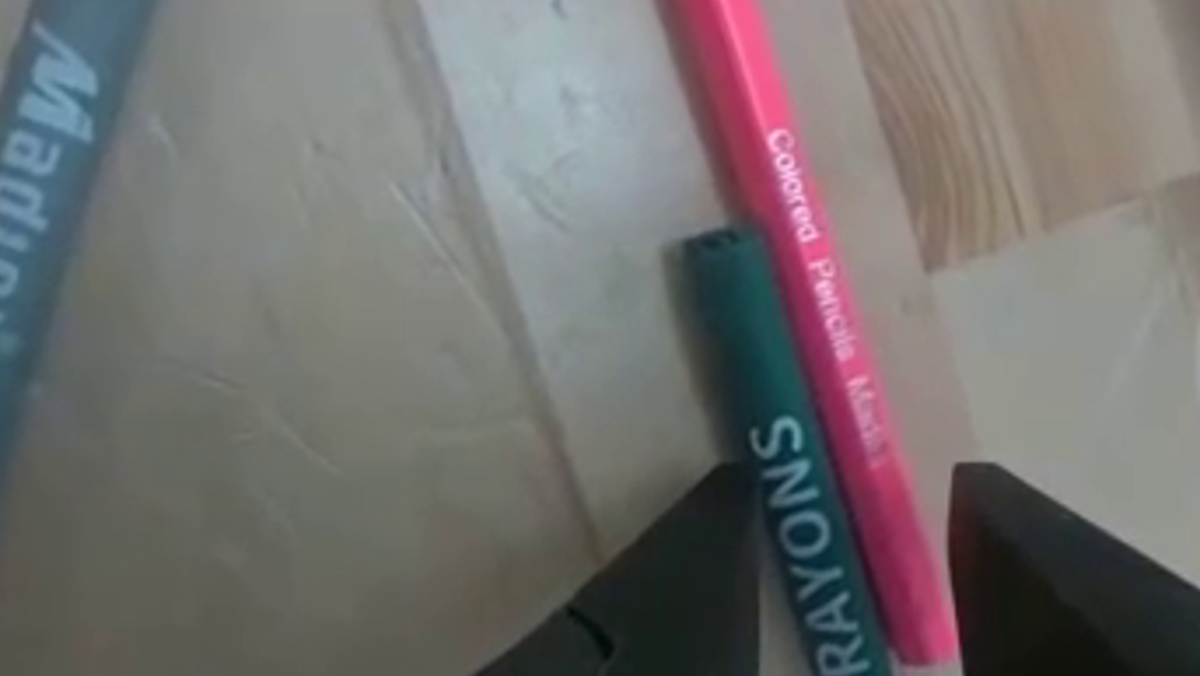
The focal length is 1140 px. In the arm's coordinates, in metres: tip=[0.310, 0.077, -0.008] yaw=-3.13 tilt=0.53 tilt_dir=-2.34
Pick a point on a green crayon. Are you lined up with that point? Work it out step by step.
Green crayon: pixel (820, 593)
Where the gripper would land: (825, 501)
Gap right in the picture ~ 0.000 m
Gap up in the picture ~ -0.010 m
Picture right, in the arm's axes = (cos(yaw), sin(yaw)) = (cos(-3.13), sin(-3.13)) = (-1.000, -0.012)
Picture up, in the arm's axes = (-sin(yaw), cos(yaw)) = (0.012, -1.000)
Move = gap right * picture right + gap up * picture up = 0.000 * (-1.000, -0.012) + (-0.010) * (0.012, -1.000) = (0.000, 0.010) m
Target = tip + move = (0.310, 0.077) + (0.000, 0.010) = (0.310, 0.087) m
Distance to move = sqrt(0.000**2 + 0.010**2) = 0.010 m
Lined up (within 0.02 m)? 0.010 < 0.02, so yes
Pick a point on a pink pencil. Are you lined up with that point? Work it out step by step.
Pink pencil: pixel (746, 134)
Where the gripper would land: (825, 501)
Gap right in the picture ~ -0.009 m
Gap up in the picture ~ 0.037 m
Picture right, in the arm's axes = (cos(yaw), sin(yaw)) = (cos(-3.13), sin(-3.13)) = (-1.000, -0.012)
Picture up, in the arm's axes = (-sin(yaw), cos(yaw)) = (0.012, -1.000)
Move = gap right * picture right + gap up * picture up = -0.009 * (-1.000, -0.012) + 0.037 * (0.012, -1.000) = (0.009, -0.037) m
Target = tip + move = (0.310, 0.077) + (0.009, -0.037) = (0.319, 0.040) m
Distance to move = sqrt(0.009**2 + (-0.037)**2) = 0.038 m
Lined up (within 0.02 m)? 0.038 >= 0.02, so no
